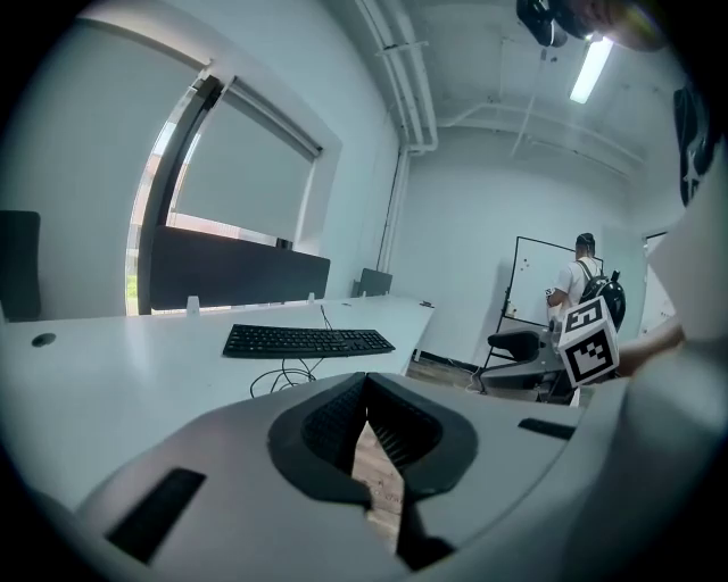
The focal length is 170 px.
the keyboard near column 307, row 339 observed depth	427 millimetres
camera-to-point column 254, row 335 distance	358 millimetres
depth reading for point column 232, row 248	465 millimetres
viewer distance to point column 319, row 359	376 millimetres
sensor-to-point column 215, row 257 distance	421 millimetres
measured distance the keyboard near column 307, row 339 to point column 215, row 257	382 millimetres
